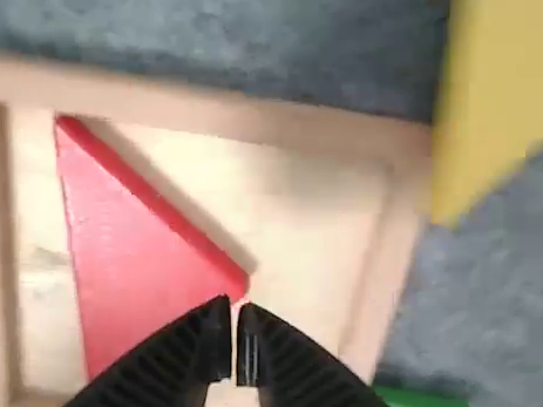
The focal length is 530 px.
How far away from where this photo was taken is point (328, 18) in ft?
0.432

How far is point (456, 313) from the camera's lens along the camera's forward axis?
0.166 meters

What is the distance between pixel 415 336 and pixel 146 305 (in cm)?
8.6

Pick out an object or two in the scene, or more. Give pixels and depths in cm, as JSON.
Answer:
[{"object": "red triangle", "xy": [128, 258], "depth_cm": 15.3}, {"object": "tray floor", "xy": [292, 202], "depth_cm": 15.0}]

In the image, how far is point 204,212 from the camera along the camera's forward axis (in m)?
0.152

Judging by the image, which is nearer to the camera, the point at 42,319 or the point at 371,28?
the point at 371,28

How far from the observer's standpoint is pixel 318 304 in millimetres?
165

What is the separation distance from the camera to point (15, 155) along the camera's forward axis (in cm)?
14.5

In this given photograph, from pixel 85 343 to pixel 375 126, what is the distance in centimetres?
11.2

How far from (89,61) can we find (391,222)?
90 mm

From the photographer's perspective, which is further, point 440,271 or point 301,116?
point 440,271

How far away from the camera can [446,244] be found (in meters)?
0.156

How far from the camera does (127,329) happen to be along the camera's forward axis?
164mm

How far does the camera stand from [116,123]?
142 mm

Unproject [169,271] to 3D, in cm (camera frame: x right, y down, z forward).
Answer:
(-3.0, 2.0, 15.4)

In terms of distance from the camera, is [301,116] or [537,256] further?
[537,256]

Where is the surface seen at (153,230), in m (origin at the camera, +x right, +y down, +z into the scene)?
(-0.033, 0.008, 0.148)

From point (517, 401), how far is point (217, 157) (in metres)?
0.132
